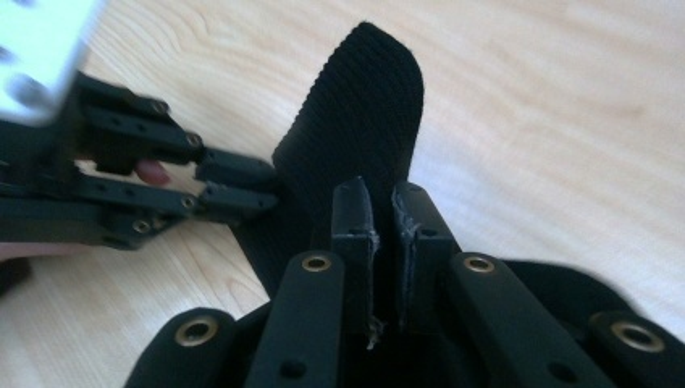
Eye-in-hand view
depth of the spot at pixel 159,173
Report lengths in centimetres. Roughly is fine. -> 19
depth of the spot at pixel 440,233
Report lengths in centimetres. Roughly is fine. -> 8
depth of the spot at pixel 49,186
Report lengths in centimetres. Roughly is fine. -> 13
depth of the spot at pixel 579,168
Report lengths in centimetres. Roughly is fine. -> 19
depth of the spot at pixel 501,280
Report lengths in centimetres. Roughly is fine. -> 7
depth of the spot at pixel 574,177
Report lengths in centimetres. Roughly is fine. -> 19
